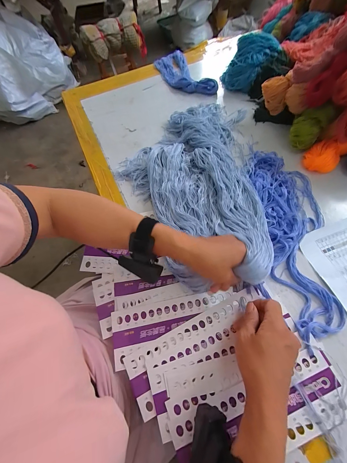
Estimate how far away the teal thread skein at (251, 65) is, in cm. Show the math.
Edges: (271, 34), (225, 89)
True span ≈ 20.9 cm
Apparent span = √((271 − 225)² + (89 − 34)²) = 72 px
Focal length ≈ 200 px
Distance = focal length × true span / apparent span = 200 × 20.9 / 72 = 58.1 cm
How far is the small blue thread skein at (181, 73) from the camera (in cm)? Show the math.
Edges: (163, 56), (211, 95)
True span ≈ 20.3 cm
Apparent span = √((211 − 163)² + (95 − 56)²) = 62 px
Distance = focal length × true span / apparent span = 200 × 20.3 / 62 = 65.5 cm
